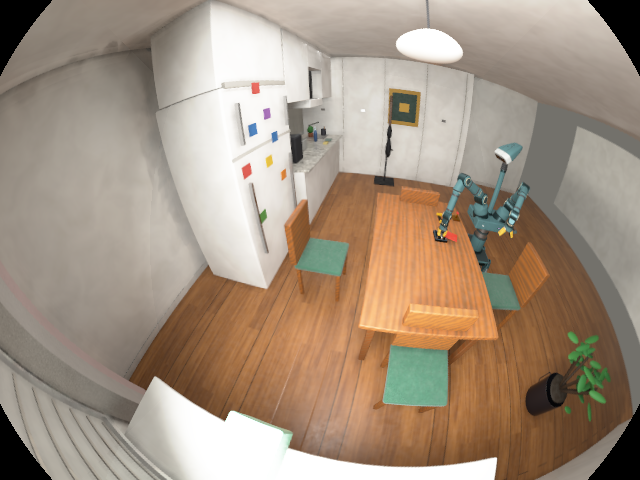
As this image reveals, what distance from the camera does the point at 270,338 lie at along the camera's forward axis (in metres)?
1.843

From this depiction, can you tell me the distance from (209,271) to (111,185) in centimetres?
164.5

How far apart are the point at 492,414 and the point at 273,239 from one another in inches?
111.02

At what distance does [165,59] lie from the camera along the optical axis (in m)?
0.928

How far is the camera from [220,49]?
3.074 feet

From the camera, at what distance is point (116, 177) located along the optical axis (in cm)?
120.3

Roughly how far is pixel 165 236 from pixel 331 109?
393.9cm

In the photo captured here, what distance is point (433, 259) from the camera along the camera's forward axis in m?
1.531

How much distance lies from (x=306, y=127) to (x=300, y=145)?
203.4cm

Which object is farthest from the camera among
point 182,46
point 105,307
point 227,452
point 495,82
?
point 495,82

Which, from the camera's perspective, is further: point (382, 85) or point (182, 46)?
point (382, 85)

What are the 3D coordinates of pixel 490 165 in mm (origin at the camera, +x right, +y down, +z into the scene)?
(4351, -1901, 4097)

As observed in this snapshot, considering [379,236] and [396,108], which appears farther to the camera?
[396,108]

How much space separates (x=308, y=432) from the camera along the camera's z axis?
1170mm

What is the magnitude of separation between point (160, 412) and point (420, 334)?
153.2cm

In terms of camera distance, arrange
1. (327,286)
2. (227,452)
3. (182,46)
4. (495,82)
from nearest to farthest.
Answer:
(227,452) < (182,46) < (327,286) < (495,82)

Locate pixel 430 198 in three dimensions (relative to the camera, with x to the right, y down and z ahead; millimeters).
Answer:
(1201, -451, 2117)

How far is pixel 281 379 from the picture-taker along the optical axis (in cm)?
153.0

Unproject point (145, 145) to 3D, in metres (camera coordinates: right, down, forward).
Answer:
(-1.623, -0.879, 1.417)

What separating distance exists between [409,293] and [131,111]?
8.816ft

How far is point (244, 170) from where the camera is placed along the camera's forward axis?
1558 millimetres

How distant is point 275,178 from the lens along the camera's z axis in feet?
6.947
